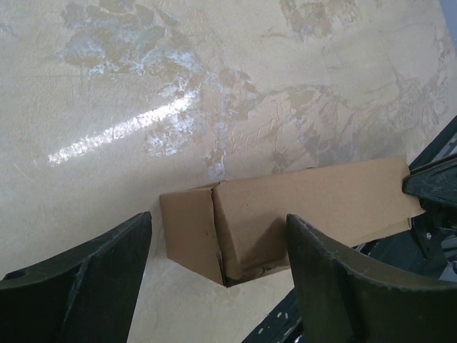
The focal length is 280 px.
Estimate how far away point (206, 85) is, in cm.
24.6
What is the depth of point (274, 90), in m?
0.285
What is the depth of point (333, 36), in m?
0.340
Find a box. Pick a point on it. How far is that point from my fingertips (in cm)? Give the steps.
Where the fingertips would meet: at (217, 219), depth ≈ 14.8 cm
Box: at (300, 207), depth ≈ 16.2 cm
Forward = object depth - fingertip depth = 16.2 - 14.8 = 1.4 cm
Right of the fingertips ≈ 4.7 cm
Down from the fingertips ≈ -0.5 cm
Straight-line distance = √(forward² + right² + down²) = √(1.4² + 4.7² + (-0.5)²) = 4.9 cm
